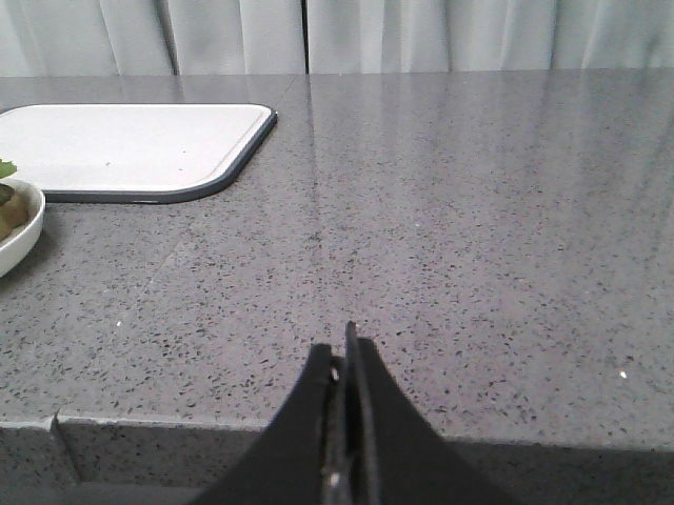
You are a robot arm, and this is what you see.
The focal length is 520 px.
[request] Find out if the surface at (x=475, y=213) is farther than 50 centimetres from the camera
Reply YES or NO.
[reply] NO
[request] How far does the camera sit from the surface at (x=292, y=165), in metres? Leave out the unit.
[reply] 0.430
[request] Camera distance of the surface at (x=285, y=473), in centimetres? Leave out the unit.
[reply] 6.7
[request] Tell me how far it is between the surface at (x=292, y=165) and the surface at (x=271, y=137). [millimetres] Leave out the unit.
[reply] 80
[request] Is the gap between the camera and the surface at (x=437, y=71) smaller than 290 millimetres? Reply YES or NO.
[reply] NO
